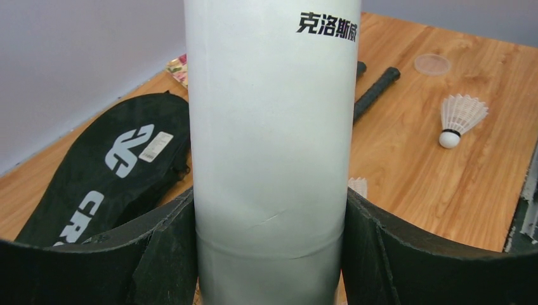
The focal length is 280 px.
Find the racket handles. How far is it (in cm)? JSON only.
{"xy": [374, 92], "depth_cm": 49.1}
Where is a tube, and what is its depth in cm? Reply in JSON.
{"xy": [273, 127], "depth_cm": 8.3}
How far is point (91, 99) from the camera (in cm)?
57.5
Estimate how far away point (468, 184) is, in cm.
38.1
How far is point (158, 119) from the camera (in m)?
0.51
